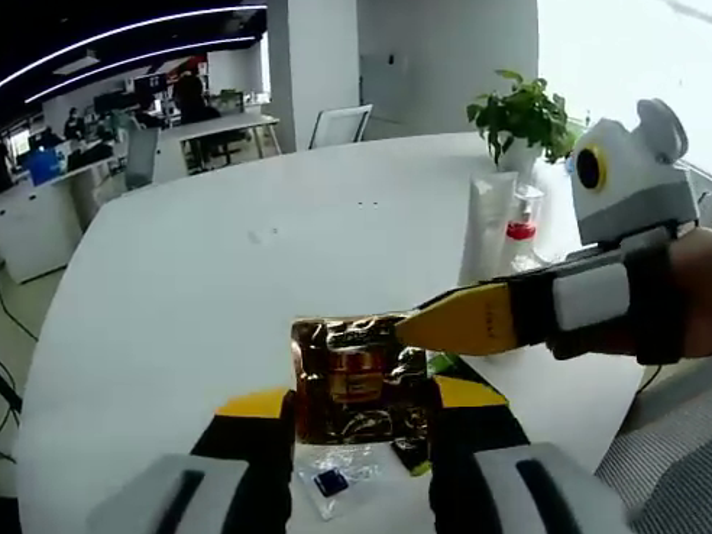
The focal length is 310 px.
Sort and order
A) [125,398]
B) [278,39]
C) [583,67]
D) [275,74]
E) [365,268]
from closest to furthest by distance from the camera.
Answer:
[125,398], [365,268], [583,67], [278,39], [275,74]

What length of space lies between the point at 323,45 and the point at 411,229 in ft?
8.701

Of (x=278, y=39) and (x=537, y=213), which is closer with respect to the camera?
(x=537, y=213)

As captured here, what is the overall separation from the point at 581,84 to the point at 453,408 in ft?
8.507

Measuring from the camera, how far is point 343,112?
119.1 cm

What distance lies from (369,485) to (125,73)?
6.248 meters

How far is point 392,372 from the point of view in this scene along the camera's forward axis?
123 mm

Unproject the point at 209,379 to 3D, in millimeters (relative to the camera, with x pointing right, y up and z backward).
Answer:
(-158, -126, -290)

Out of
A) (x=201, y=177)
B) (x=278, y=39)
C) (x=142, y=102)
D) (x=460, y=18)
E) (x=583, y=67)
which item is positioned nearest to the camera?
(x=201, y=177)

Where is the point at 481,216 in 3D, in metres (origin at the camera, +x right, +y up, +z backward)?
(0.112, 0.044, -0.254)

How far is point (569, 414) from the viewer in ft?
0.757

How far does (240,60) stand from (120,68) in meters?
2.359

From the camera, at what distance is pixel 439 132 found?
2.776m

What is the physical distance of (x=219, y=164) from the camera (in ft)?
10.356

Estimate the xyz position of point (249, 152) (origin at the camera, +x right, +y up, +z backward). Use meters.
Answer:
(-1.226, 1.301, -3.194)

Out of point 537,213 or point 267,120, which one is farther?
point 267,120

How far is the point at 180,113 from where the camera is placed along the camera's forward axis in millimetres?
3190

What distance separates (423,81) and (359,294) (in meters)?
3.004

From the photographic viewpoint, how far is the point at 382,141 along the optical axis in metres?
1.207

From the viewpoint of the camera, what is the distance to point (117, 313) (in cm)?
36.3

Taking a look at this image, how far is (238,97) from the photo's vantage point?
3137mm

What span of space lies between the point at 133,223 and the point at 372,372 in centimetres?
77.2

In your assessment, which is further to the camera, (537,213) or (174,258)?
(174,258)
